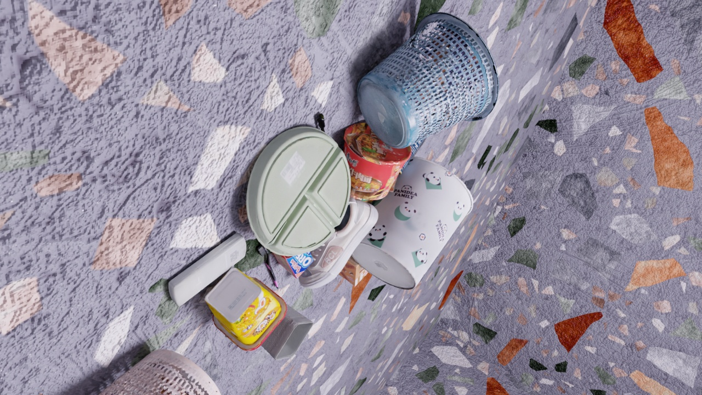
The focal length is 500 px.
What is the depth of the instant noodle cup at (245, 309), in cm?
90.0
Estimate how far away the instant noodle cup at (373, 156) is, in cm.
101.4
